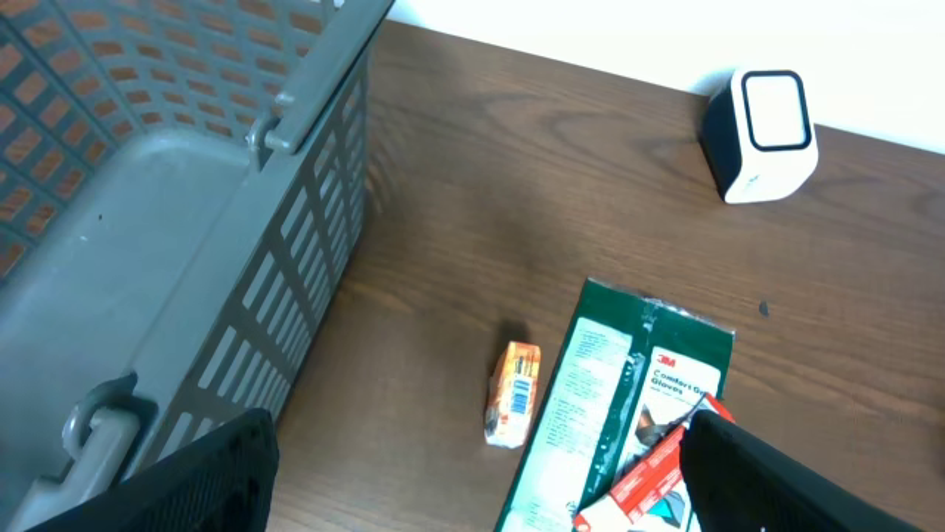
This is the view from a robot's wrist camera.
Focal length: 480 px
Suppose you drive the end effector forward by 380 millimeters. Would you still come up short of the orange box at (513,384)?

no

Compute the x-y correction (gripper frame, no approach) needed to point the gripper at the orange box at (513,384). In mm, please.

Move the gripper 30 millimeters to the right and 169 millimeters down.

